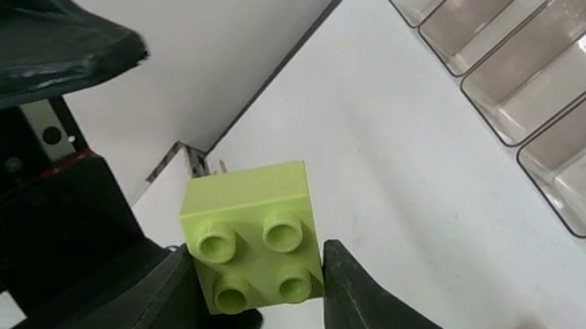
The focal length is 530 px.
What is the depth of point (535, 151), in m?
0.379
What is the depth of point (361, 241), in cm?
51.5
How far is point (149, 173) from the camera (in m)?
0.861
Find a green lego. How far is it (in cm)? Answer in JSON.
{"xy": [246, 220], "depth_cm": 12.7}
